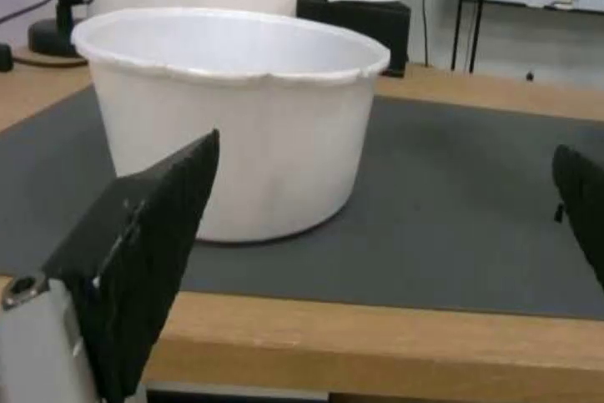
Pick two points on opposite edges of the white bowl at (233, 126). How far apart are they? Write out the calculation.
Real size: about 17.6 cm
Opposite edges: (102, 115), (364, 137)
Size in the image = sqrt((364 - 102)^2 + (137 - 115)^2) = 263 px
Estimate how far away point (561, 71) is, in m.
3.092
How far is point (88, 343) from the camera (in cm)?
7.0
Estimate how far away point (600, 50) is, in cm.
305.6
